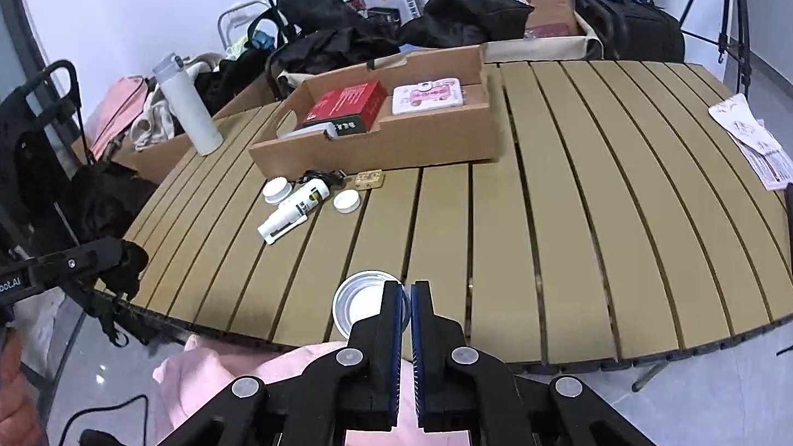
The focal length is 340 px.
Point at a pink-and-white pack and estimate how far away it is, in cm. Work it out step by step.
Pixel: (427, 94)
Endpoints: (392, 101), (461, 90)
Apparent size = √((461 - 392)² + (101 - 90)²) = 70 px
Actual size ≈ 10.7 cm
Distance from the camera = focal length × actual size / apparent size = 340 × 10.7 / 70 = 52.0 cm
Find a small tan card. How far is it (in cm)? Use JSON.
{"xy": [369, 178], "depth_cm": 39.1}
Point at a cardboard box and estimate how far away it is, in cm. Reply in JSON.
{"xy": [411, 138], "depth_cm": 37.0}
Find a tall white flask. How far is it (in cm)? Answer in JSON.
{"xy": [186, 105], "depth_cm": 53.9}
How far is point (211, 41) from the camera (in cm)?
114.7
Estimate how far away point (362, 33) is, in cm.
76.5
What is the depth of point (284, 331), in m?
0.280
